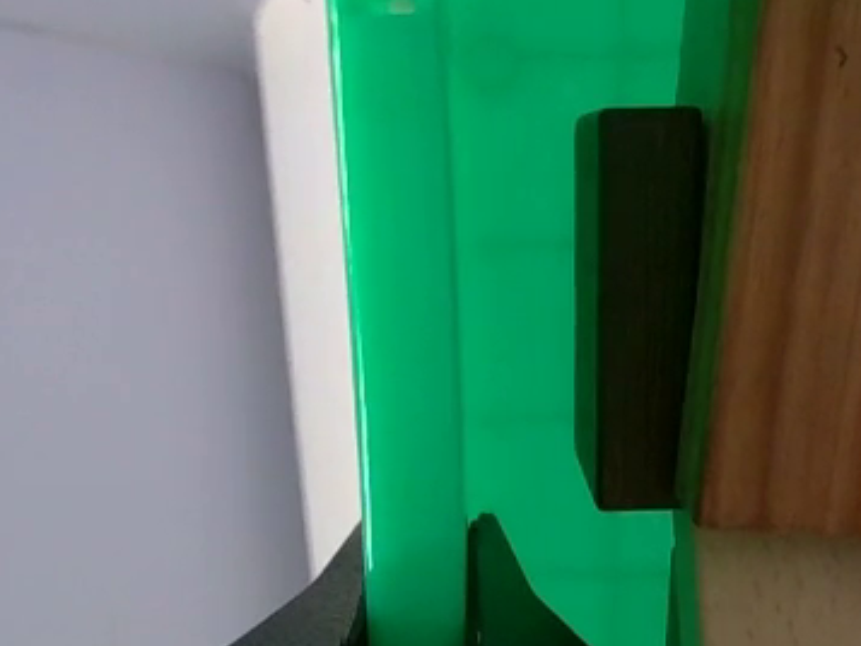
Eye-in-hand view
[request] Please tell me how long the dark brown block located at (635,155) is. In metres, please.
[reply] 0.053
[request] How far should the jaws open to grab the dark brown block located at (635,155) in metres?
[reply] 0.016
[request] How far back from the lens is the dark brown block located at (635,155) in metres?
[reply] 0.121
